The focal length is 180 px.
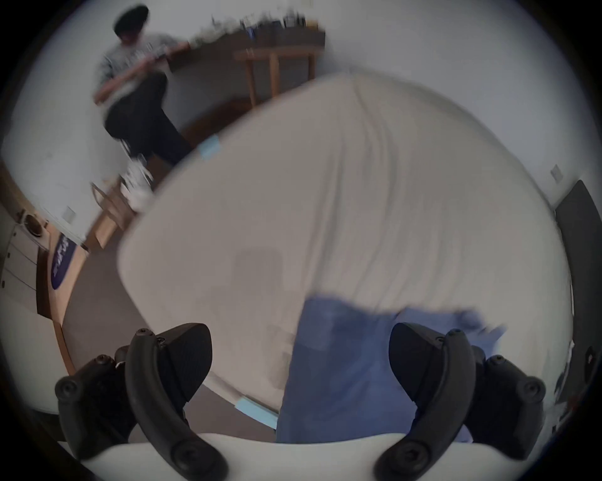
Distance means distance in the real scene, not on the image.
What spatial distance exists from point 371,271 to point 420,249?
94mm

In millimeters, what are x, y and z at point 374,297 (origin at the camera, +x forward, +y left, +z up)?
(213, -95, -74)

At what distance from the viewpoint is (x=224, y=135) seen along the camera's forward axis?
364 millimetres

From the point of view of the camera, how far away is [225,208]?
26.7cm

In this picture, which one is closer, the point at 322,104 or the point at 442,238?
the point at 442,238

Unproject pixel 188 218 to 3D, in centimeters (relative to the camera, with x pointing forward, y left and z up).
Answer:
(26.6, 19.4, 4.0)

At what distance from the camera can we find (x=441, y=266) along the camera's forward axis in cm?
22.1

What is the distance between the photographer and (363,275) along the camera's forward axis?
22.5 cm

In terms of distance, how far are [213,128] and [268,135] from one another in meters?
1.489

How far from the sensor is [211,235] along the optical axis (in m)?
0.252

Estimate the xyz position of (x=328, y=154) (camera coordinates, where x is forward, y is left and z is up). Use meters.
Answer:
(0.315, -0.051, 0.168)

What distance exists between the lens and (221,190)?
0.281 meters

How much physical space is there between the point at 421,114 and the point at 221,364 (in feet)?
2.989

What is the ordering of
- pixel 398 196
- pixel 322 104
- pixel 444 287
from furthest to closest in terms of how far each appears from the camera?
pixel 322 104 → pixel 398 196 → pixel 444 287

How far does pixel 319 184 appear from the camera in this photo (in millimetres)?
281

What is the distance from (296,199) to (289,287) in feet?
0.433

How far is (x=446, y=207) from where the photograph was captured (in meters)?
0.269

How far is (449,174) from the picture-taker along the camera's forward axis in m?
0.312

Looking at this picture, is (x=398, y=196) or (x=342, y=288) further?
(x=398, y=196)

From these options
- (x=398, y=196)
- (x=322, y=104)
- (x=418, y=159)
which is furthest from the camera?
(x=322, y=104)

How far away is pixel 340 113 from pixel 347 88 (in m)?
0.292

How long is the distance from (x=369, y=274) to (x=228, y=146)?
375mm

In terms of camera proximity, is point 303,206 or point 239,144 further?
point 239,144
